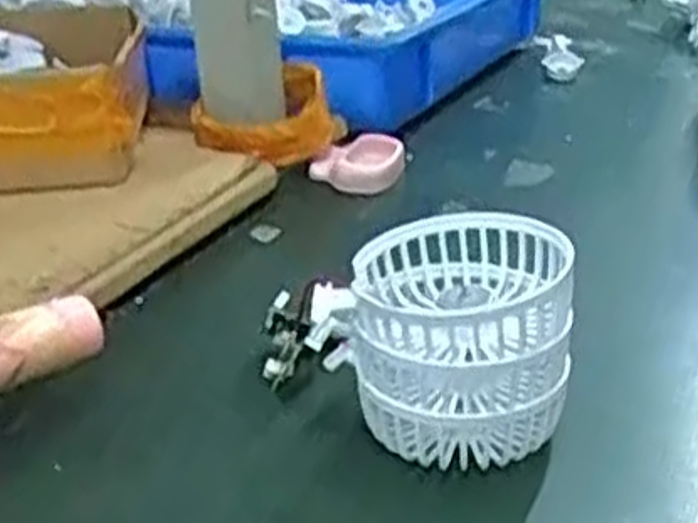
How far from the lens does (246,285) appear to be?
587 mm

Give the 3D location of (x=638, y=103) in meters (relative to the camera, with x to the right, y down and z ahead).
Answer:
(0.229, -0.125, 0.843)

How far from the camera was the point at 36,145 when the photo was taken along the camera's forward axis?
2.032 ft

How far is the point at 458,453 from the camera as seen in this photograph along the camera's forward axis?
1.407 feet

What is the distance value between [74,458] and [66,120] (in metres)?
0.23

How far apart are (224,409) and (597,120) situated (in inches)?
17.26

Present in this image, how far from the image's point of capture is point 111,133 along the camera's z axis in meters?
0.63

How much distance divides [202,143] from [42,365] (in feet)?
0.86

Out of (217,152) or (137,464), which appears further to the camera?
(217,152)

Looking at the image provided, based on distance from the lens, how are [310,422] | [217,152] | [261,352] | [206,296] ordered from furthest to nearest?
[217,152] > [206,296] > [261,352] > [310,422]

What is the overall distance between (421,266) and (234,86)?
269 mm

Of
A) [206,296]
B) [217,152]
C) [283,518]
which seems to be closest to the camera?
[283,518]

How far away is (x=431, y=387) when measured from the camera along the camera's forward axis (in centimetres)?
41.5

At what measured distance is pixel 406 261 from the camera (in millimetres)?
466

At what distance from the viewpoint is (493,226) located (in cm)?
45.9

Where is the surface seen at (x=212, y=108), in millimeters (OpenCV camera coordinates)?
(-84, -95, 699)

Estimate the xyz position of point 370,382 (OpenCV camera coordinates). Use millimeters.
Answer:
(9, 48, 429)

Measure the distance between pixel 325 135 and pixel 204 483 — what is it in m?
0.32

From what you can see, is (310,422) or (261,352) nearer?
(310,422)

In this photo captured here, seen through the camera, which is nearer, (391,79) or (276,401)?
(276,401)

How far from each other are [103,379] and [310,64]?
279 millimetres

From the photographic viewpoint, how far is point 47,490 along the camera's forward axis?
17.03 inches

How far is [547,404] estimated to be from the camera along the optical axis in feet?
1.38
